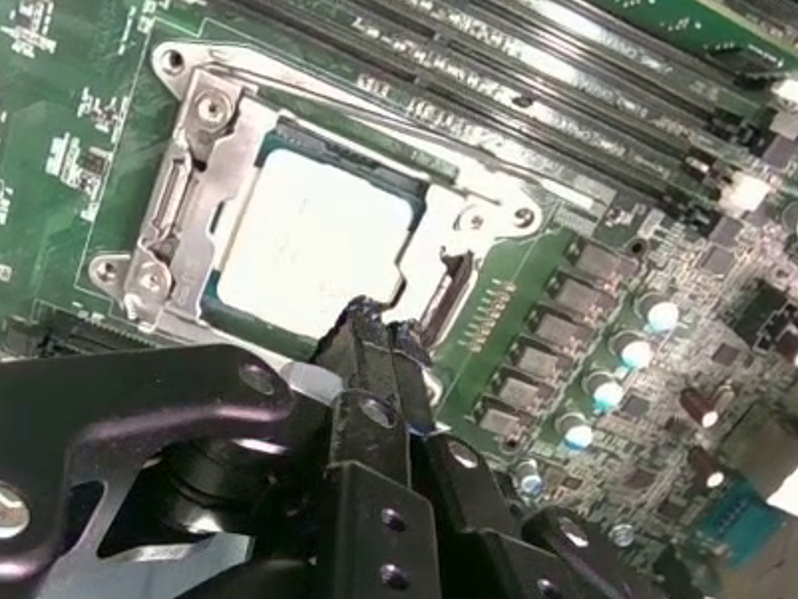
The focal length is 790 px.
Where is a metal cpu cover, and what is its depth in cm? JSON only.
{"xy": [281, 217], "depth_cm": 19.3}
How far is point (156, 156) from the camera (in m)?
0.194
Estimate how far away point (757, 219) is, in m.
0.202
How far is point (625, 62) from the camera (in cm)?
18.1
